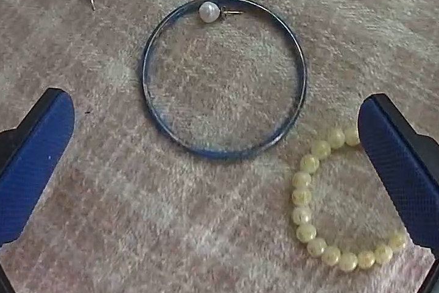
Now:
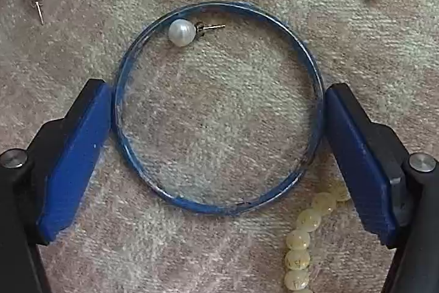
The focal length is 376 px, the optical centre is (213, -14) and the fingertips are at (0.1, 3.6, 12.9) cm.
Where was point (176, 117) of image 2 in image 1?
[205, 80]
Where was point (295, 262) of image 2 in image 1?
[299, 197]
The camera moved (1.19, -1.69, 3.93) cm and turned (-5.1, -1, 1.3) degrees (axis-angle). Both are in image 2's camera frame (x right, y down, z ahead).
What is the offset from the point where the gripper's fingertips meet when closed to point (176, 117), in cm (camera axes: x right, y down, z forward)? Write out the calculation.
Same point in image 1: (205, 80)
Lens distortion: small
With the camera's turn undone = (205, 80) rotated by (5.1, 1, -1.3) degrees = (213, 45)
Parallax in y = 45 − 117 = -72 px
Pixels from centre = 45 − (-14) = 59 px
Depth = (focal length × move down − pixels from centre × move ahead) / parallax = (376 × (-1.69) − 59 × 3.93) / (-72) = (-635.44 − 231.87) / (-72) = -867.31 / (-72) = 12.0 cm
Right of the camera ≈ -1.2 cm
Down from the camera ≈ 4.4 cm
From the fingertips = (right, down, depth) − fingertips = (-1.2, 4.4, 12.0) − (0.1, 3.6, 12.9) = (-1.3, 0.8, -0.9) cm
Between the fingers? yes
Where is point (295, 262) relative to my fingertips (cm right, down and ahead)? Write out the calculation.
Same point in image 1: (299, 197)
Lens distortion: too large to triangulate
Depth ≈ 9.1 cm
Right of the camera ≈ 2.5 cm
Down from the camera ≈ 8.5 cm
From the fingertips = (right, down, depth) − fingertips = (2.5, 8.5, 9.1) − (0.1, 3.6, 12.9) = (2.4, 4.9, -3.8) cm
Between the fingers? no
